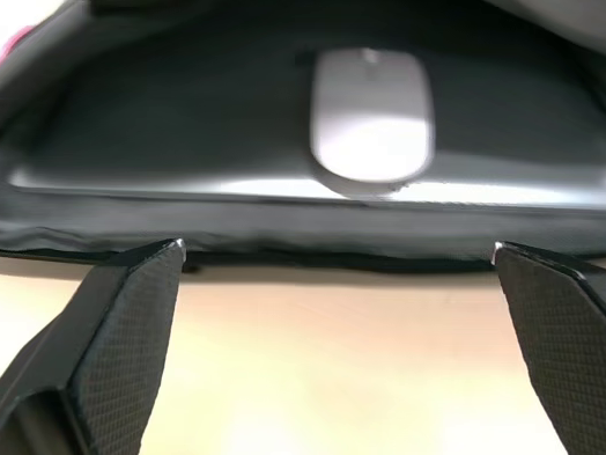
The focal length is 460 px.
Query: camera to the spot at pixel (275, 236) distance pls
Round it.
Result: around 18 centimetres
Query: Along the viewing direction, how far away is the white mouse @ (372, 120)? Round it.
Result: around 20 centimetres
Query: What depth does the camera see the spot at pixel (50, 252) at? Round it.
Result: around 19 centimetres
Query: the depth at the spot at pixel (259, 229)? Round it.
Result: around 18 centimetres
